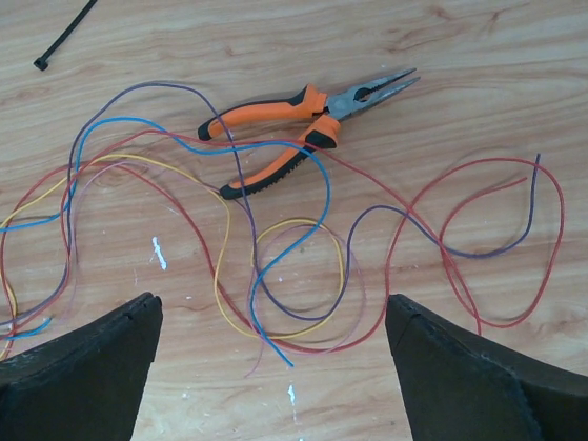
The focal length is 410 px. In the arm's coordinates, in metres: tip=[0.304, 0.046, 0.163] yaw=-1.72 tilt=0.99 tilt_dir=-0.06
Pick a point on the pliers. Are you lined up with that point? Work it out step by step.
Pliers: at (309, 104)
Spot straight below the gripper: (290, 300)
Error right in the picture ≈ 0.015 m
Error up in the picture ≈ 0.136 m
Picture right, in the arm's axes = (cos(yaw), sin(yaw)) = (cos(-1.72), sin(-1.72)) = (-0.149, -0.989)
Picture up, in the arm's axes = (-sin(yaw), cos(yaw)) = (0.989, -0.149)
Move = error right × picture right + error up × picture up = 0.015 × (-0.149, -0.989) + 0.136 × (0.989, -0.149) = (0.132, -0.035) m
New position = tip + move = (0.304, 0.046) + (0.132, -0.035) = (0.436, 0.011) m
Distance to move = √(0.132² + (-0.035)²) = 0.137 m
Lined up (within 0.02 m)? 0.137 ≥ 0.02, so no
